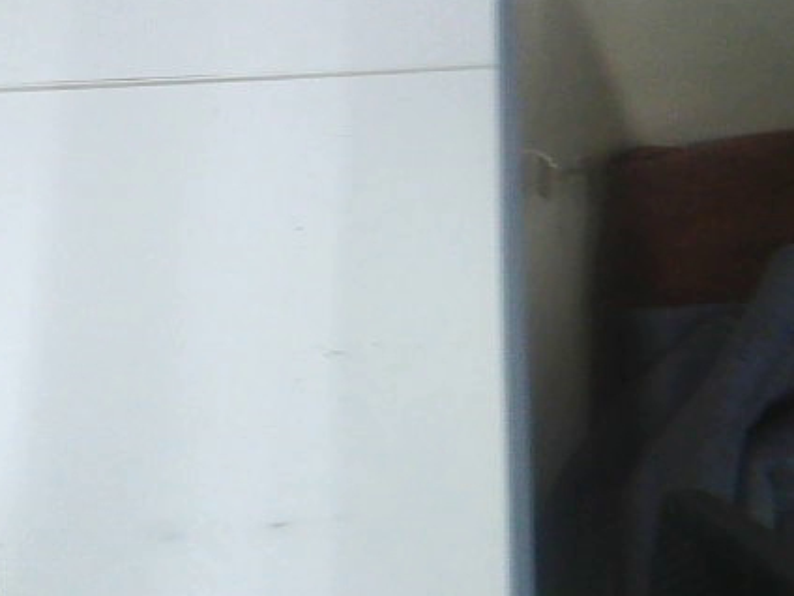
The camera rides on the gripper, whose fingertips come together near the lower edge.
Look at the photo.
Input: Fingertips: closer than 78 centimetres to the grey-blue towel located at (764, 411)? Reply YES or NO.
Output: YES
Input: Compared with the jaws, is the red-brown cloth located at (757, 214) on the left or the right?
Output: right
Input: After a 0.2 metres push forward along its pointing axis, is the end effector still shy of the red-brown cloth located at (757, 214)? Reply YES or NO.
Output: YES
